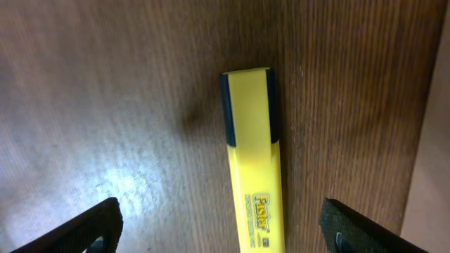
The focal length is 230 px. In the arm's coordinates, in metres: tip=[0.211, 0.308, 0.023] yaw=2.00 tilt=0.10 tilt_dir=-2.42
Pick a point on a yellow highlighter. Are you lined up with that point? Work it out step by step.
Yellow highlighter: at (254, 169)
Spot straight below the gripper: (224, 167)
Error right in the picture: about 0.015 m
Error up in the picture: about 0.009 m
Picture right, in the arm's axes = (cos(yaw), sin(yaw)) = (cos(2.00), sin(2.00)) = (-0.416, 0.909)
Picture up, in the arm's axes = (-sin(yaw), cos(yaw)) = (-0.909, -0.416)
Move = error right * picture right + error up * picture up = 0.015 * (-0.416, 0.909) + 0.009 * (-0.909, -0.416) = (-0.014, 0.010) m
New position = tip + move = (0.211, 0.308) + (-0.014, 0.010) = (0.197, 0.318) m
Distance to move = sqrt((-0.014)^2 + 0.010^2) = 0.017 m
Lined up (within 0.02 m)? 0.017 < 0.02, so yes
